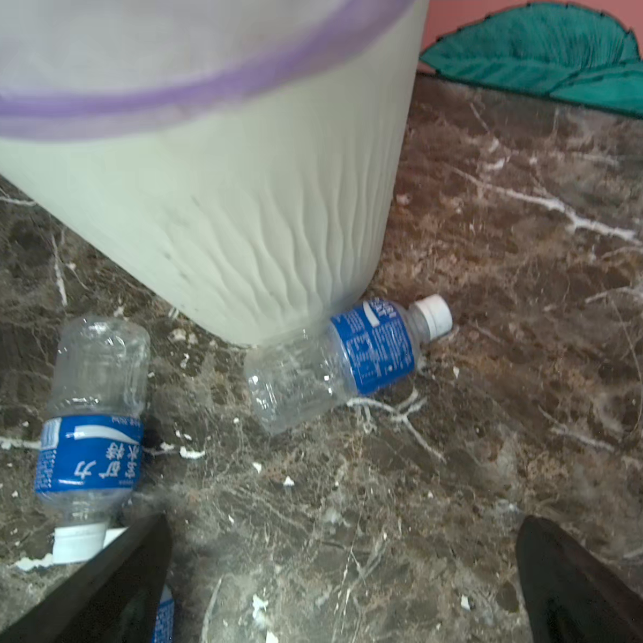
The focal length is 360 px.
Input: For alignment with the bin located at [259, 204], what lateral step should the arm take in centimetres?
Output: left: 3.2
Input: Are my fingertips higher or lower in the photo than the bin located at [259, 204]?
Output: lower
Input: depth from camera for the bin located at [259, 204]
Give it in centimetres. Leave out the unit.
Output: 15.2
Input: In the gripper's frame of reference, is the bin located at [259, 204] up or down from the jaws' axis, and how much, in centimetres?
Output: up: 6.4
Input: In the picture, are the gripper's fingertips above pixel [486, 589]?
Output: yes
